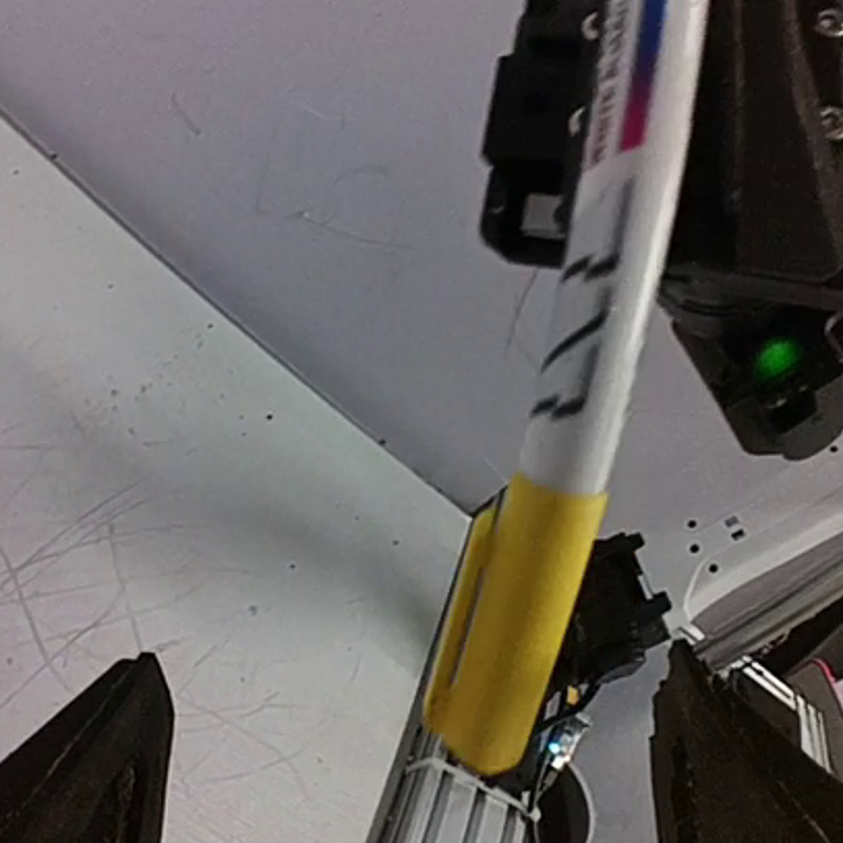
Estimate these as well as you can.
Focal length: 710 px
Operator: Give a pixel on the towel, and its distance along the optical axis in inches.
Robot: towel not found
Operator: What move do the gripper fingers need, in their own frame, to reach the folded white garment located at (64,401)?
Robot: not in the image
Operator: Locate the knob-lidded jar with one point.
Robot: not in the image
